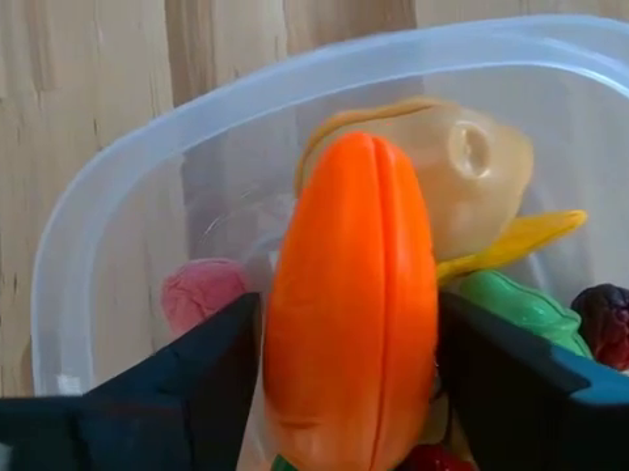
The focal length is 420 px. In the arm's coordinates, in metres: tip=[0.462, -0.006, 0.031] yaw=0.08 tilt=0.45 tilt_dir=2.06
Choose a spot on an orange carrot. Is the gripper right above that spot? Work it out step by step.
Orange carrot: at (350, 326)
Going straight down, the gripper lands at: (349, 308)
Offset right in the picture ≈ 0.003 m
Offset up in the picture ≈ 0.001 m
Picture right, in the arm's axes = (cos(yaw), sin(yaw)) = (cos(0.08), sin(0.08)) = (0.997, 0.080)
Picture up, in the arm's axes = (-sin(yaw), cos(yaw)) = (-0.080, 0.997)
Move = offset right × picture right + offset up × picture up = 0.003 × (0.997, 0.080) + 0.001 × (-0.080, 0.997) = (0.003, 0.001) m
Target = tip + move = (0.462, -0.006) + (0.003, 0.001) = (0.465, -0.005) m
Length of the move = √(0.003² + 0.001²) = 0.003 m
Lined up (within 0.02 m)? 0.003 < 0.02, so yes
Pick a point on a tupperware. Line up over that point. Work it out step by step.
Tupperware: at (178, 198)
Going straight down, the gripper lands at: (349, 308)
Offset right in the picture ≈ -0.070 m
Offset up in the picture ≈ 0.037 m
Picture right, in the arm's axes = (cos(yaw), sin(yaw)) = (cos(0.08), sin(0.08)) = (0.997, 0.080)
Picture up, in the arm's axes = (-sin(yaw), cos(yaw)) = (-0.080, 0.997)
Move = offset right × picture right + offset up × picture up = -0.070 × (0.997, 0.080) + 0.037 × (-0.080, 0.997) = (-0.073, 0.031) m
Target = tip + move = (0.462, -0.006) + (-0.073, 0.031) = (0.389, 0.025) m
Length of the move = √((-0.073)² + 0.031²) = 0.079 m
Already lined up (within 0.02 m)? 0.079 ≥ 0.02, so no
